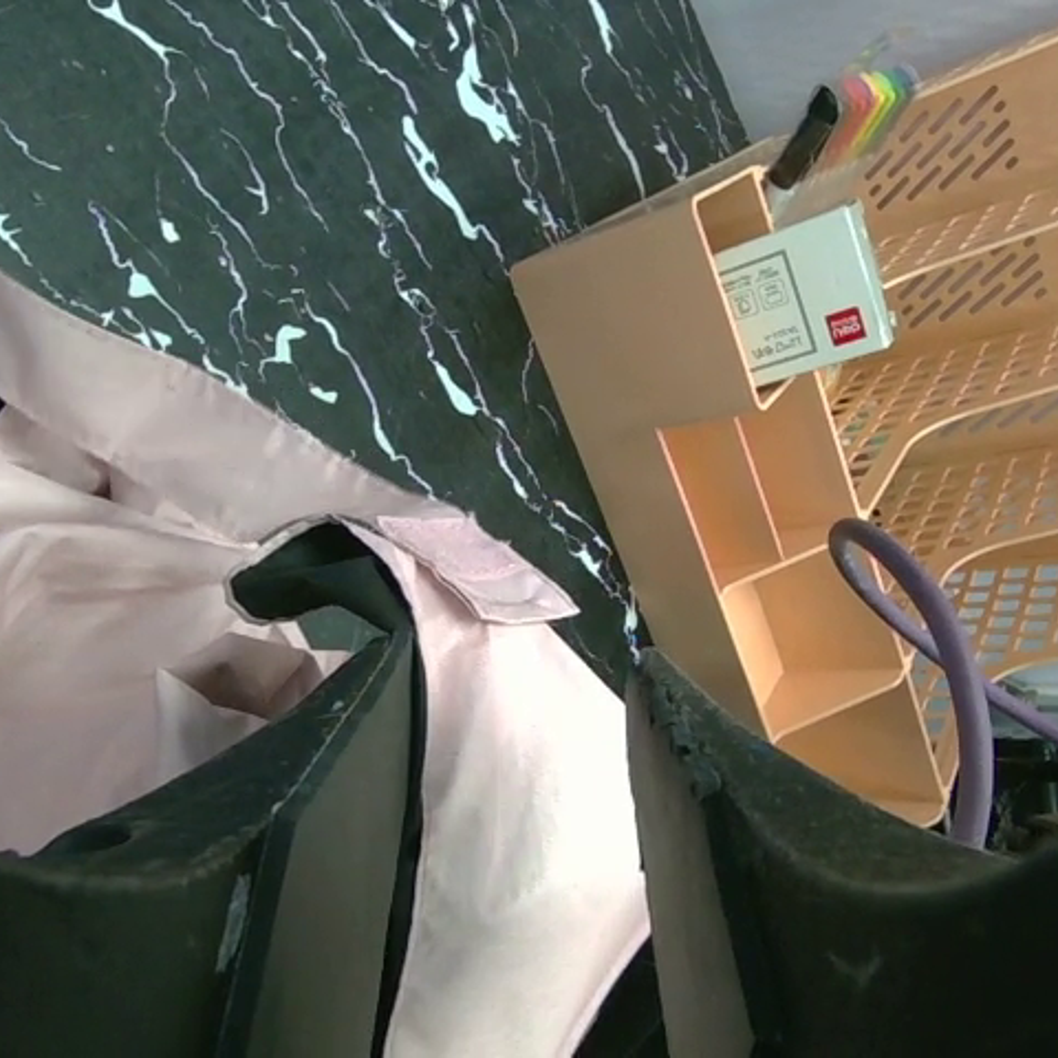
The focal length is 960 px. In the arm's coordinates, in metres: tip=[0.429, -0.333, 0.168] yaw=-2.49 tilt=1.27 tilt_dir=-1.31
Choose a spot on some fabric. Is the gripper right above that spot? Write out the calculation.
Fabric: at (47, 655)
Where the gripper would land: (164, 676)
Gap right in the picture ≈ -0.023 m
Gap up in the picture ≈ 0.003 m
Picture right, in the arm's axes = (cos(yaw), sin(yaw)) = (cos(-2.49), sin(-2.49)) = (-0.795, -0.606)
Picture up, in the arm's axes = (-sin(yaw), cos(yaw)) = (0.606, -0.795)
Move = gap right · picture right + gap up · picture up = -0.023 · (-0.795, -0.606) + 0.003 · (0.606, -0.795) = (0.020, 0.012) m
New position = tip + move = (0.429, -0.333) + (0.020, 0.012) = (0.449, -0.321) m
Length of the move = √(0.020² + 0.012²) = 0.023 m
Lined up (within 0.02 m)? 0.023 ≥ 0.02, so no
